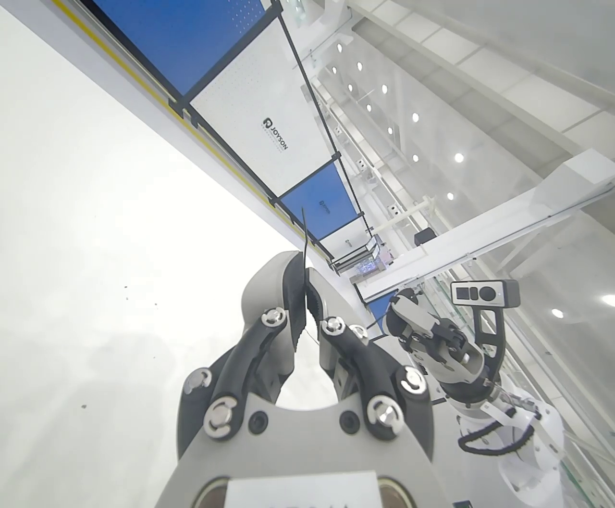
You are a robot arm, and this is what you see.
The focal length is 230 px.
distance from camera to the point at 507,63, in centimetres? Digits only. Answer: 263.8
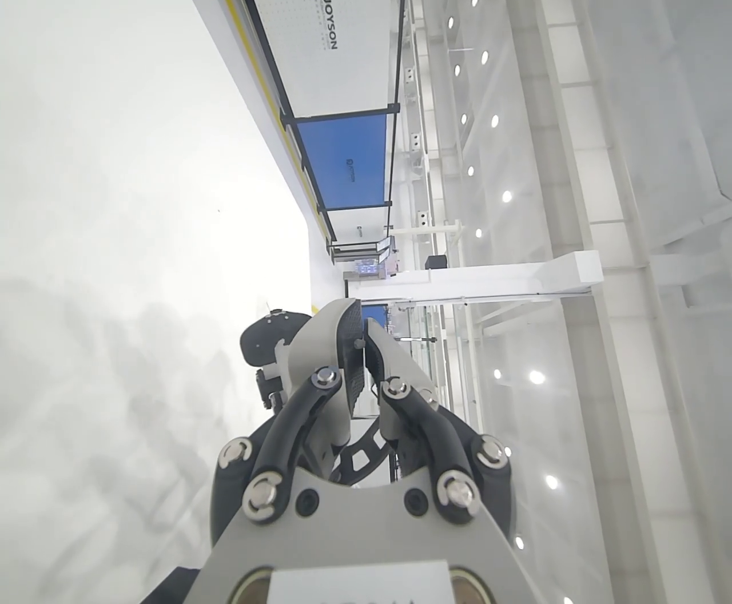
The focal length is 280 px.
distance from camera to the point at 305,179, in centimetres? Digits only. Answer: 279.6
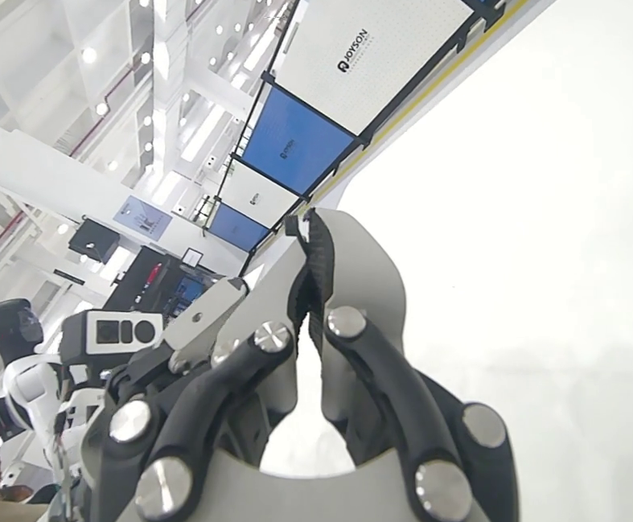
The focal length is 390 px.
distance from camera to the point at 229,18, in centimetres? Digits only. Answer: 572.3
